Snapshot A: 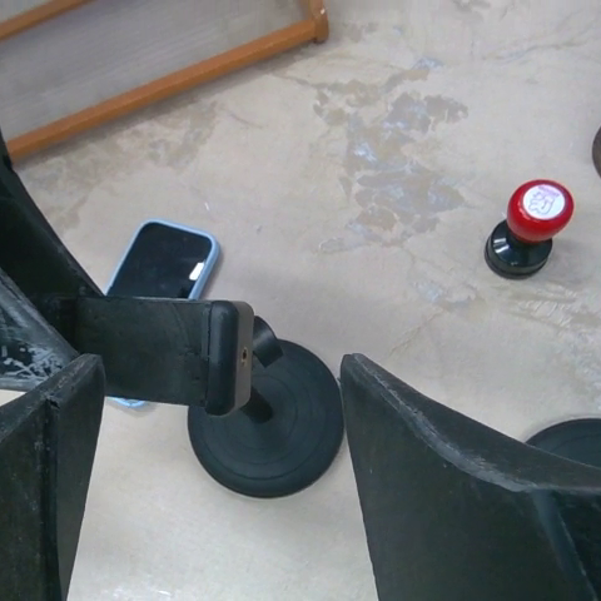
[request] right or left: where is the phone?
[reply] Left.
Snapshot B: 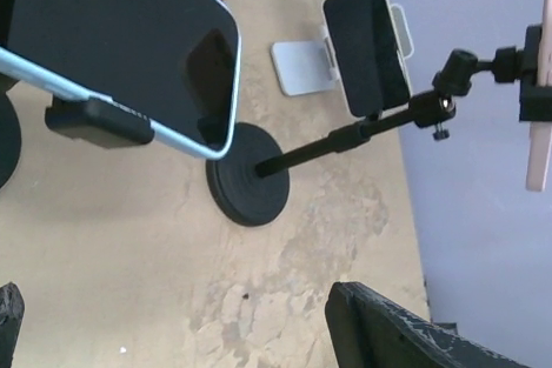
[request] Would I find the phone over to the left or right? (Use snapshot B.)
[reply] Left.
